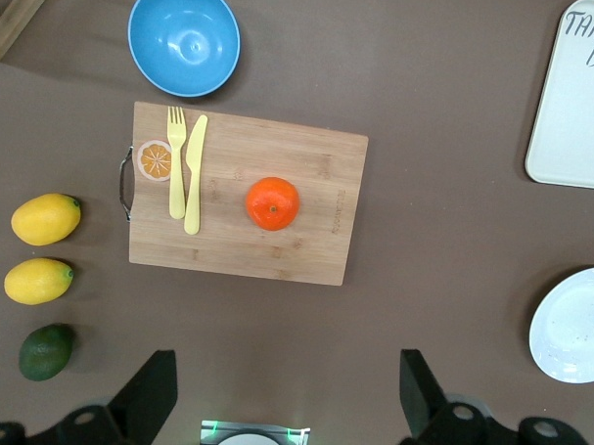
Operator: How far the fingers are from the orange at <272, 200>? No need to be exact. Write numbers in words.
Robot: thirty-five centimetres
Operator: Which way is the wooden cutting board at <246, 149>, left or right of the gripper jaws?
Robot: left
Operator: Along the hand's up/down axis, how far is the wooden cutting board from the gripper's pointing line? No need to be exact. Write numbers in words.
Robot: up: twelve centimetres
